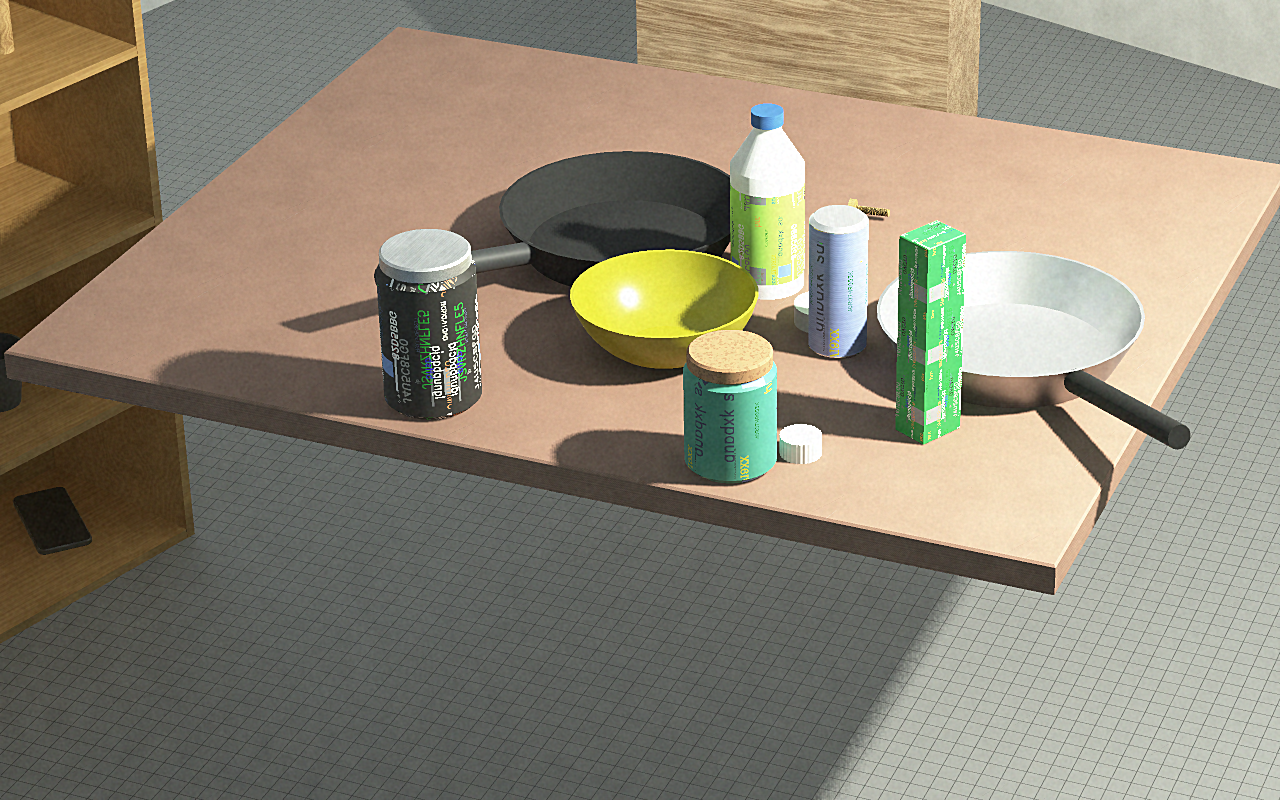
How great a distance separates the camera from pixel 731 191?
3096 mm

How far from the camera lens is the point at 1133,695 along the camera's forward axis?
12.753 feet

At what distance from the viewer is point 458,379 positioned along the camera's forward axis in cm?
292.3

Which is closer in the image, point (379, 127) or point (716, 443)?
point (716, 443)

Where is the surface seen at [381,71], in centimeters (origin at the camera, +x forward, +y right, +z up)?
(359.5, -27.9, 35.4)

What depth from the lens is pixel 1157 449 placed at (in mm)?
4373

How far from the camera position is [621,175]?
3.30 m

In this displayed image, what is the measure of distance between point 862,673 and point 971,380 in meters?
1.08

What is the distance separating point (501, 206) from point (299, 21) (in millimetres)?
2543

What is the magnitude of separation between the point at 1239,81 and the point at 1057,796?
1.98 m

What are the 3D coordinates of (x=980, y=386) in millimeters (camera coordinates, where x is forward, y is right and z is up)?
(2916, 298, 12)

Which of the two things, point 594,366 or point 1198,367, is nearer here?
point 594,366

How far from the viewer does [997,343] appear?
9.946ft

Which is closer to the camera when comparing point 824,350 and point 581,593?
point 824,350

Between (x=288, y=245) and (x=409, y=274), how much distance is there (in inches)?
15.82

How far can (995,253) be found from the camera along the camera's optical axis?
122.01 inches

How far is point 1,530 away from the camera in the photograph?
423.2 cm

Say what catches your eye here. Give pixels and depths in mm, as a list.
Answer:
- jar (730, 406): 2791 mm
- can (838, 281): 2976 mm
